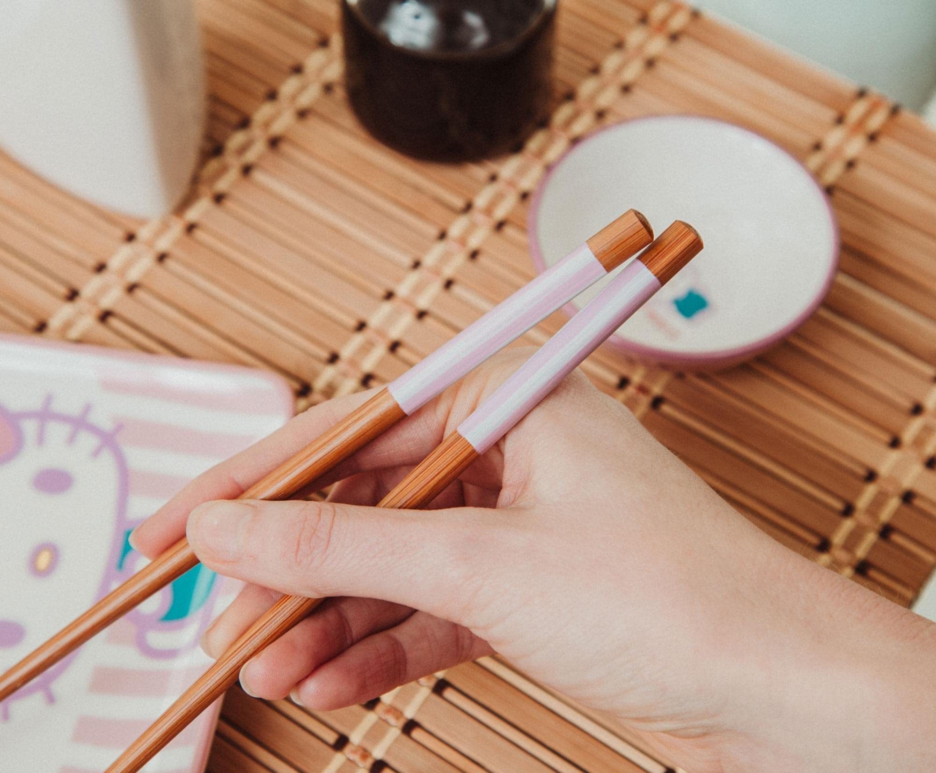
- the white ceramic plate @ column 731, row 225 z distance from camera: 42.2cm
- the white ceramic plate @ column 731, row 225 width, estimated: 9.0cm
